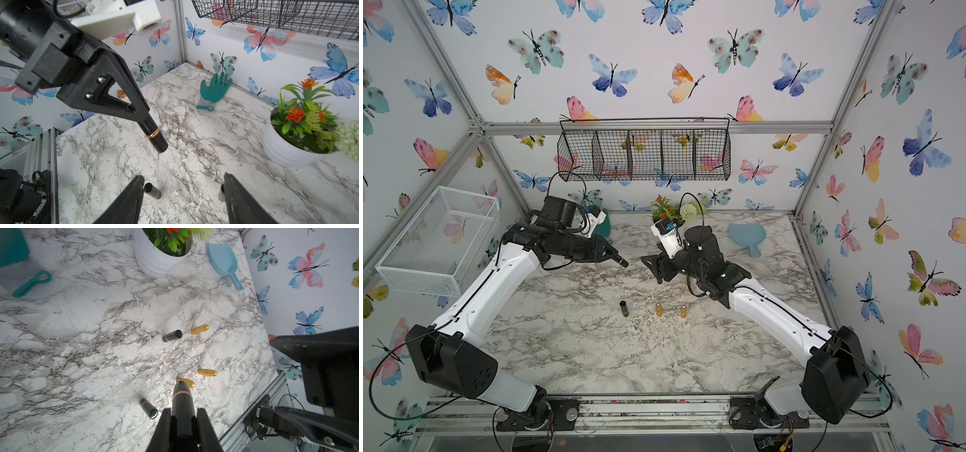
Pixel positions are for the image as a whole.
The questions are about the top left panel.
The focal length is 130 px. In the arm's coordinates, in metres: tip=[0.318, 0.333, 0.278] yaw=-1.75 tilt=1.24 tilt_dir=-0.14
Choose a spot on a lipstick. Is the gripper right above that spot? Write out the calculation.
Lipstick: at (155, 135)
Where the gripper would land: (194, 222)
Offset right in the picture ≈ -0.038 m
Offset up in the picture ≈ 0.065 m
Picture right, in the arm's axes = (cos(yaw), sin(yaw)) = (cos(-1.75), sin(-1.75)) = (-0.178, -0.984)
Picture up, in the arm's axes = (-sin(yaw), cos(yaw)) = (0.984, -0.178)
Move = offset right × picture right + offset up × picture up = -0.038 × (-0.178, -0.984) + 0.065 × (0.984, -0.178) = (0.071, 0.026) m
New position = tip + move = (0.318, 0.333) + (0.071, 0.026) = (0.389, 0.359) m
Length of the move = √(0.071² + 0.026²) = 0.076 m
Lined up (within 0.02 m)? 0.076 ≥ 0.02, so no
